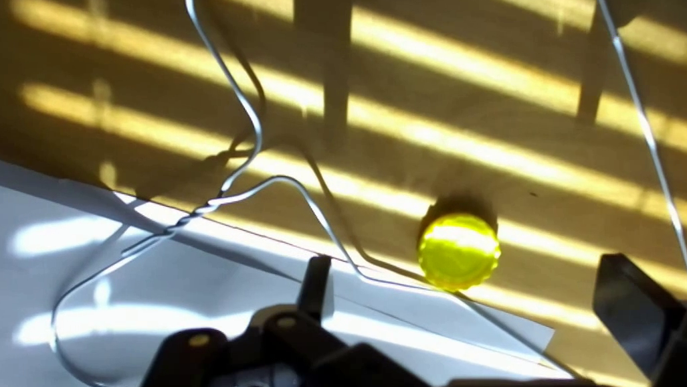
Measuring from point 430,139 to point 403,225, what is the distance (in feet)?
0.12

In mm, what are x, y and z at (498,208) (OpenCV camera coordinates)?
(60, 6, 186)

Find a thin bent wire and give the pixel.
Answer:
[192, 217]

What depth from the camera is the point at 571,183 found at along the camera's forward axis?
7.22 inches

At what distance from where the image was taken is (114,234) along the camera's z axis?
180 mm

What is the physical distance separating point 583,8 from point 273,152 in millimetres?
119

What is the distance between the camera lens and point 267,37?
168 mm

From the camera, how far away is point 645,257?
19.2 centimetres

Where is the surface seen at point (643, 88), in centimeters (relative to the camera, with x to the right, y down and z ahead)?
(10.9, -3.8, 17.3)

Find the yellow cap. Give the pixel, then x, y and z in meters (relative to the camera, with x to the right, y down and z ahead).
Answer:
(459, 251), at (0.044, 0.022, 0.185)

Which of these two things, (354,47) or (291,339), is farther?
(354,47)

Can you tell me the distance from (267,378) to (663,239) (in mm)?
168

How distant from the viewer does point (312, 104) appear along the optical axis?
0.573ft

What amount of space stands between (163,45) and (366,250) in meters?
0.10

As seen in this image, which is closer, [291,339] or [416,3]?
[291,339]

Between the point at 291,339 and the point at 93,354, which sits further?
the point at 93,354

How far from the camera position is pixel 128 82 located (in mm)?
172

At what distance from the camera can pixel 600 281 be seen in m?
0.15

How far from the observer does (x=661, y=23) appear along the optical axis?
0.17 metres
